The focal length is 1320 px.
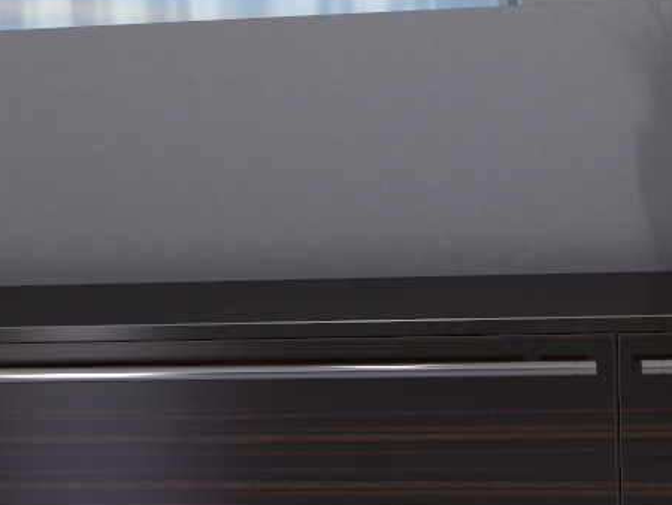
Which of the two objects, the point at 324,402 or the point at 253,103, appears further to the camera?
the point at 253,103

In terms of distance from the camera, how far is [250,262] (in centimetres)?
227

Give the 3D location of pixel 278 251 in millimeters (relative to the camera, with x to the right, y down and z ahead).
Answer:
(-99, -2, 2264)

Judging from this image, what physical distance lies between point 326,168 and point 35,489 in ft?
2.44

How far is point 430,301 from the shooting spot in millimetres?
1959

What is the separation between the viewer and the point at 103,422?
182 centimetres

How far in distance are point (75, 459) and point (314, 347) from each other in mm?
370

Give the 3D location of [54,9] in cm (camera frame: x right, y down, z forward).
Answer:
(-112, -97, 518)

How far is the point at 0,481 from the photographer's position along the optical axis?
6.04 ft

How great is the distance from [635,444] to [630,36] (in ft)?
2.41

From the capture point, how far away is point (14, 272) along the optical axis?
2.29m

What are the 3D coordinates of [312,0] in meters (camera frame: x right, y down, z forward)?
(-0.09, -0.97, 5.10)

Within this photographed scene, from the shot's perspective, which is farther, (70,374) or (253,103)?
(253,103)

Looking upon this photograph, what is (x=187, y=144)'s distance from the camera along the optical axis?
2251mm

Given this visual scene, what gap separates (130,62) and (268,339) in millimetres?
678

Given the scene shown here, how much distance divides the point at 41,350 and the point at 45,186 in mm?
529

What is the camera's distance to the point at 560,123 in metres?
2.22

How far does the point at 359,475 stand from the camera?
1813 mm

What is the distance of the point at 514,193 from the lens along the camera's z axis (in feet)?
7.32

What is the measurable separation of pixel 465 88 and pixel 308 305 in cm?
51

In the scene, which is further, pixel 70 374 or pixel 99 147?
pixel 99 147
